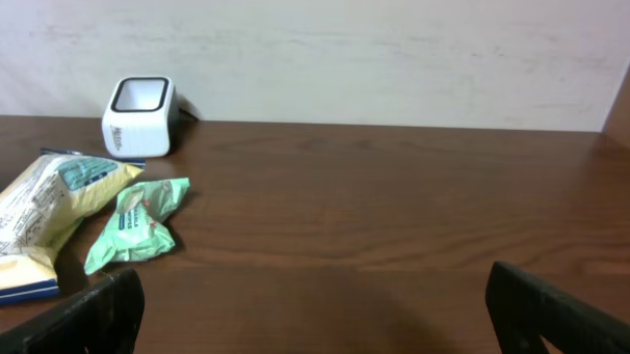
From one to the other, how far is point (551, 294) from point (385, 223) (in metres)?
0.305

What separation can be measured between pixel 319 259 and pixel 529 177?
342mm

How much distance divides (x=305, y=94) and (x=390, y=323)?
41.6 cm

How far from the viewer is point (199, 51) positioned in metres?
0.544

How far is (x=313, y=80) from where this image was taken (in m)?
0.572

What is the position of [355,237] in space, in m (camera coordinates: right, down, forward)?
(0.042, 0.063, 0.356)

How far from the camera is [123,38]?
1.745 feet

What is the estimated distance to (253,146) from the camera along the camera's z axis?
52.6cm

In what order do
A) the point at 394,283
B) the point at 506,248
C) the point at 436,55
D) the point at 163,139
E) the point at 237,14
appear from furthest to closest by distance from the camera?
the point at 436,55
the point at 237,14
the point at 163,139
the point at 506,248
the point at 394,283

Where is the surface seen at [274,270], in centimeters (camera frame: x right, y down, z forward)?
(-3.7, 8.7, 31.2)

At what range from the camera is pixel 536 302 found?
2.98 inches

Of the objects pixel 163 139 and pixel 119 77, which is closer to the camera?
pixel 163 139

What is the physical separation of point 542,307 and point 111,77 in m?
0.660

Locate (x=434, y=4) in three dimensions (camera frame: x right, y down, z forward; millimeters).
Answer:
(182, -264, 514)

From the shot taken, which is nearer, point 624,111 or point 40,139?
point 40,139

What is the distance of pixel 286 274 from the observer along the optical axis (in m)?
0.309

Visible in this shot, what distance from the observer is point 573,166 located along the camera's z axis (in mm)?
510

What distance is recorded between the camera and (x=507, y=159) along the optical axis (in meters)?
0.521

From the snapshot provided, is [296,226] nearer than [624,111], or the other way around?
[296,226]

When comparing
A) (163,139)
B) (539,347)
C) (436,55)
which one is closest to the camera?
(539,347)

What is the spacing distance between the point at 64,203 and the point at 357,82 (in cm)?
44.6

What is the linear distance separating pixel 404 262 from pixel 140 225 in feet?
0.819

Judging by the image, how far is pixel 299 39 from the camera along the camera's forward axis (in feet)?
1.764
